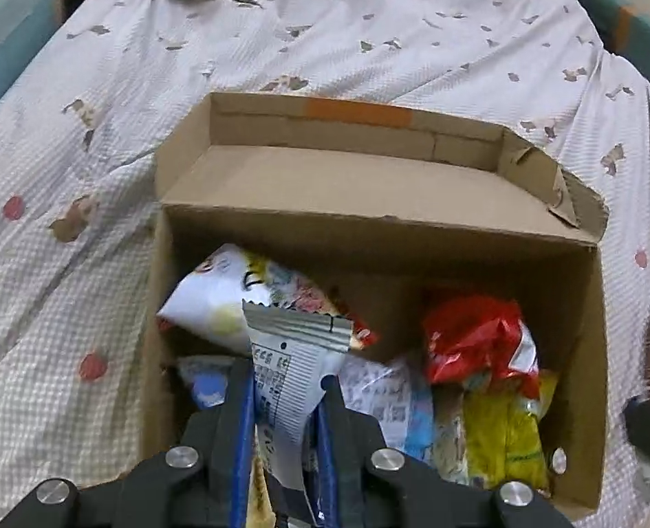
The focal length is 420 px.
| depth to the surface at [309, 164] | 12 inches |
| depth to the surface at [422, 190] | 11 inches |
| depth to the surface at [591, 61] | 27 inches |
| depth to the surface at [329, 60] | 23 inches |
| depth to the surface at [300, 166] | 12 inches |
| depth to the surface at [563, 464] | 10 inches |
